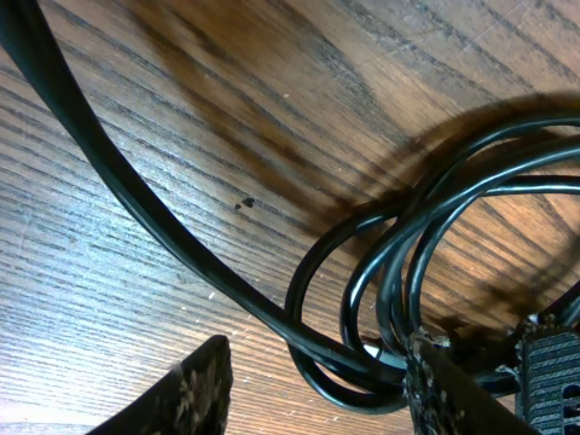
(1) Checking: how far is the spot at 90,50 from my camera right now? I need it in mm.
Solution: about 79 mm
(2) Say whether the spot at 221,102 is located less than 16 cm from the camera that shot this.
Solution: yes
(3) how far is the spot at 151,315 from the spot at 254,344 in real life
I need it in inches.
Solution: about 1.4 in
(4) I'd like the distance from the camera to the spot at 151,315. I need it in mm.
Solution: about 125 mm
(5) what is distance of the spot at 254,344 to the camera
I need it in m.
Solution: about 0.138 m
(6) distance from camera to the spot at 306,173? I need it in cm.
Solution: about 9.9 cm
